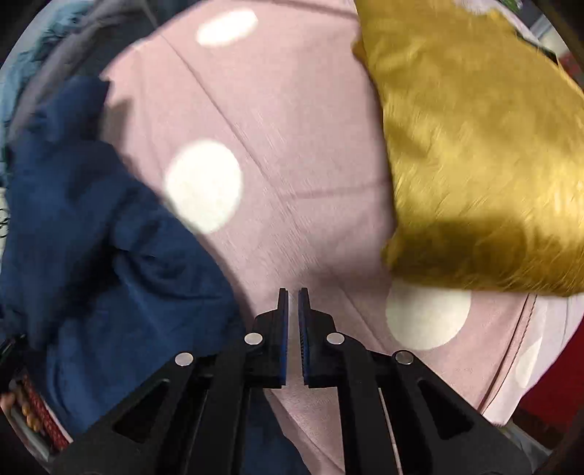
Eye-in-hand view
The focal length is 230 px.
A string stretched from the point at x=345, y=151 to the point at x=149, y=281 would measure 138 mm.
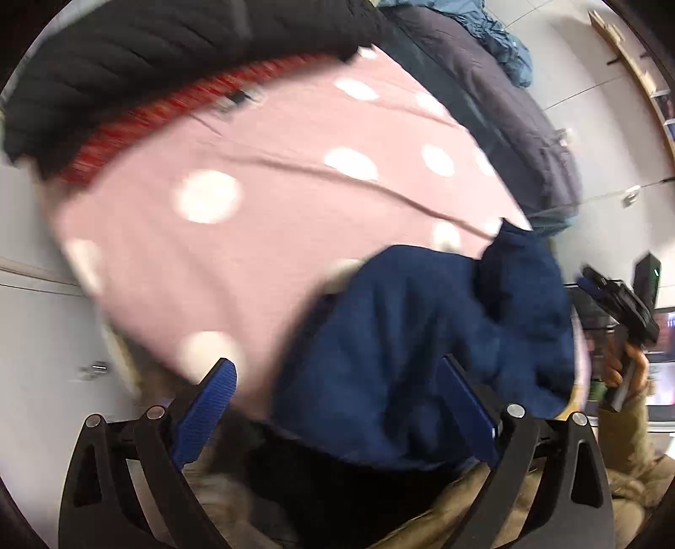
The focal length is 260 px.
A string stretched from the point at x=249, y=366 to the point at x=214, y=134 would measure 287 mm.
